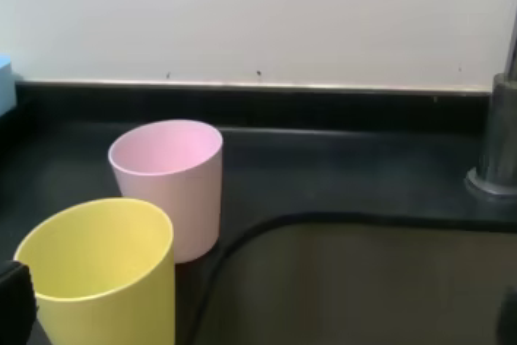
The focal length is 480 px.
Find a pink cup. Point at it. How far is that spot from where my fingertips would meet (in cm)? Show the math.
Where the fingertips would meet: pixel (266, 277), depth ≈ 9.9 cm
Pink cup: pixel (165, 155), depth ≈ 35.5 cm
Forward = object depth - fingertip depth = 35.5 - 9.9 = 25.6 cm
Right of the fingertips ≈ -7.4 cm
Down from the fingertips ≈ -1.2 cm
Distance = √(forward² + right² + down²) = √(25.6² + (-7.4)² + (-1.2)²) = 26.7 cm
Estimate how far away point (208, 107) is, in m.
0.506
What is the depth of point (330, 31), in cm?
47.5
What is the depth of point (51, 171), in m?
0.448
